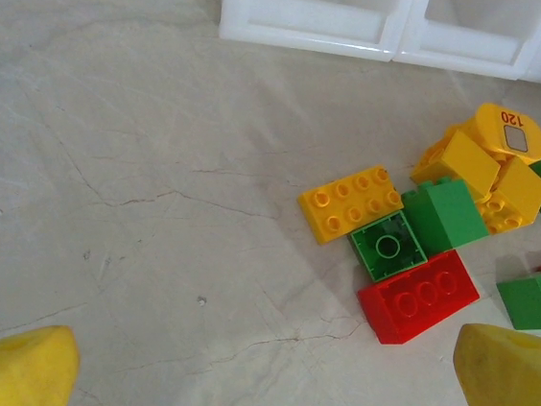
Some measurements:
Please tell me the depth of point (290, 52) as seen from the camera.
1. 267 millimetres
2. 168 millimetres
1

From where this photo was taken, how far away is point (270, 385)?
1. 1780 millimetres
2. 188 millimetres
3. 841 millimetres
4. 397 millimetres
2

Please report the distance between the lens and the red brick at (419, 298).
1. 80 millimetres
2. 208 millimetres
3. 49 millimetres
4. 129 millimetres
2

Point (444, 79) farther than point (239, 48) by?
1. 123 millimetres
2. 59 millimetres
2

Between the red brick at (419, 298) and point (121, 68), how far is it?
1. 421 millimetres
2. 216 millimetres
2

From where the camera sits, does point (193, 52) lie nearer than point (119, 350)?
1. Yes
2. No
2

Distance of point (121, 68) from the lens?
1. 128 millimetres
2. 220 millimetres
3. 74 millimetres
2

